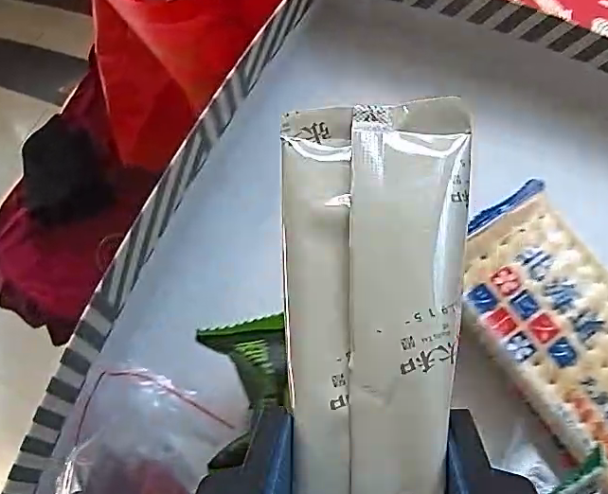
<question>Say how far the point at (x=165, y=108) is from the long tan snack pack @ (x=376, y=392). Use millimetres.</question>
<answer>I get 544 millimetres.</answer>
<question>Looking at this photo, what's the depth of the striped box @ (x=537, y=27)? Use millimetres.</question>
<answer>Somewhere near 229 millimetres.</answer>
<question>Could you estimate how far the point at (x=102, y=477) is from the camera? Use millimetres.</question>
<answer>142 millimetres from the camera.</answer>
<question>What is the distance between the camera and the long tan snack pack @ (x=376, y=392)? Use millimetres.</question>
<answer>Roughly 111 millimetres from the viewpoint.</answer>
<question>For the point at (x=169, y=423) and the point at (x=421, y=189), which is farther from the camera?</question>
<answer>The point at (x=169, y=423) is the farther one.</answer>
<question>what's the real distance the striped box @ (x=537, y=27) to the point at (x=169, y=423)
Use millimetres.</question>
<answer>Best guess: 215 millimetres.</answer>
